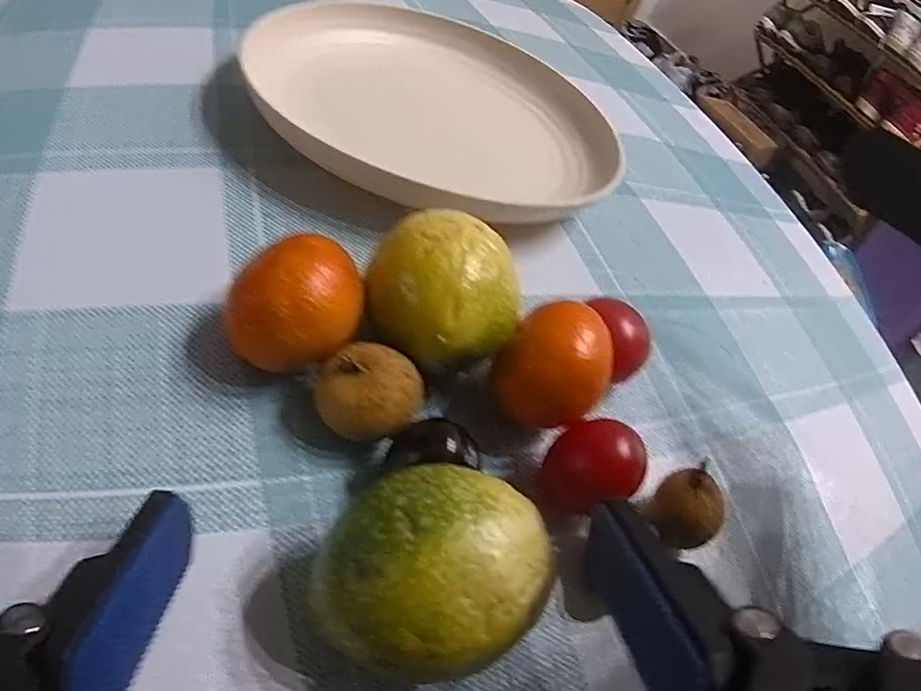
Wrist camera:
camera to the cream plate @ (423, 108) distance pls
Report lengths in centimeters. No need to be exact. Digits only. 34
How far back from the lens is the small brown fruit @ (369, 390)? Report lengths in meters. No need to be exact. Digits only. 0.17
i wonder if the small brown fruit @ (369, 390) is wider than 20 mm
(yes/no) Yes
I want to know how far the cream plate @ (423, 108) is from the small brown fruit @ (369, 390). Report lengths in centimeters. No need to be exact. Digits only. 23
